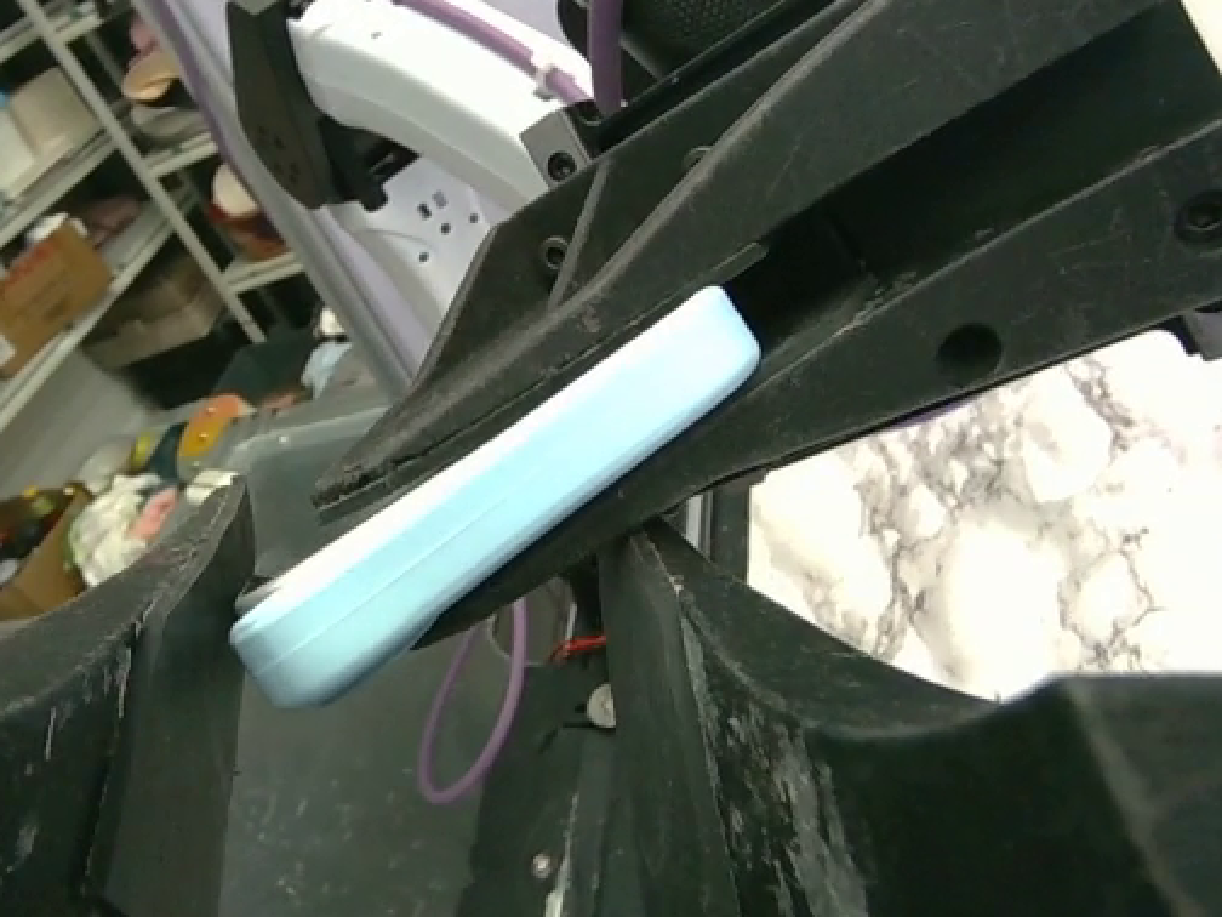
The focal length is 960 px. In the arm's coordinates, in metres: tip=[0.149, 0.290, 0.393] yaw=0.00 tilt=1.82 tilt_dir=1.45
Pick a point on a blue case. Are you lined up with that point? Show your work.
Blue case: at (350, 607)
Going straight down, the gripper lands: below the image
Error right in the image ~ 0.002 m
Error up in the image ~ -0.041 m, after correcting for the viewing angle (in raw pixels, the point is above the landing spot)
Image right, in the arm's axes = (cos(yaw), sin(yaw)) = (cos(0.00), sin(0.00)) = (1.000, 0.000)
Image up, in the arm's axes = (-sin(yaw), cos(yaw)) = (0.000, 1.000)
Move = error right * image right + error up * image up = 0.002 * (1.000, 0.000) + (-0.041) * (0.000, 1.000) = (0.002, -0.041) m
Target = tip + move = (0.149, 0.290) + (0.002, -0.041) = (0.151, 0.249) m
Length of the move = sqrt(0.002**2 + (-0.041)**2) = 0.041 m
Lined up (within 0.02 m)? 0.041 >= 0.02, so no
